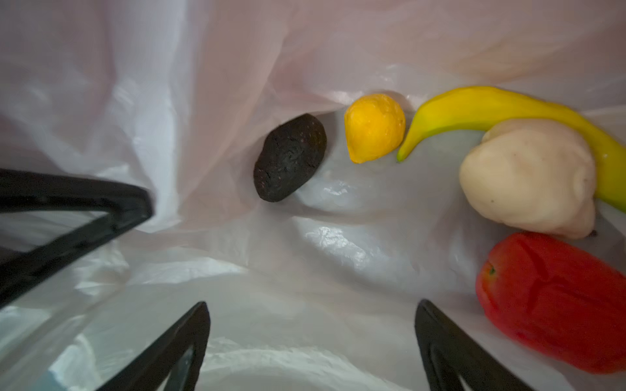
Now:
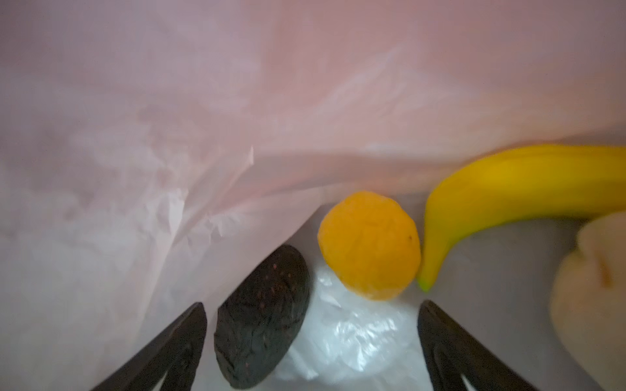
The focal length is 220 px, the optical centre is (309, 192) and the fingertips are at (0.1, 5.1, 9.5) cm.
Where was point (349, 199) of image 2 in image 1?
[372, 96]
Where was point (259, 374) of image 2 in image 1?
[282, 191]
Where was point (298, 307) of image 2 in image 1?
[318, 157]
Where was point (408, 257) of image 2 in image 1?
[396, 133]
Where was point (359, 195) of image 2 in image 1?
[378, 96]
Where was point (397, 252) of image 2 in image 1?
[392, 128]
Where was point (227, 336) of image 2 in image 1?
[270, 159]
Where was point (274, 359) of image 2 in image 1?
[295, 184]
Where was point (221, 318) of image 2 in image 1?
[268, 145]
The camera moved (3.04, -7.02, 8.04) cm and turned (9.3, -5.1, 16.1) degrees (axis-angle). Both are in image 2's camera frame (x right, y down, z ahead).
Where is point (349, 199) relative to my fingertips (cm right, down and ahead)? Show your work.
Same point in image 1: (372, 96)
Lens distortion: small, but non-square pixels can throw off triangulation
Depth by eye ≈ 12.2 cm
Right of the camera = (x - centre x) × depth / focal length = (349 - 309) × 12.2 / 220 = 2.2 cm
Down from the camera = (y - centre y) × depth / focal length = (199 - 192) × 12.2 / 220 = 0.4 cm
From the fingertips = (right, down, depth) - fingertips = (2.2, 0.4, 12.2) - (0.1, 5.1, 9.5) = (2.1, -4.7, 2.7) cm
Between the fingers? no
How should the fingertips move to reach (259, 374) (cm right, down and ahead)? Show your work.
Same point in image 1: (282, 191)
Lens distortion: small, but non-square pixels can throw off triangulation
Depth by eye ≈ 12.8 cm
Right of the camera ≈ -2.9 cm
Down from the camera ≈ 9.9 cm
From the fingertips = (right, down, depth) - fingertips = (-2.9, 9.9, 12.8) - (0.1, 5.1, 9.5) = (-3.0, 4.8, 3.3) cm
Between the fingers? no
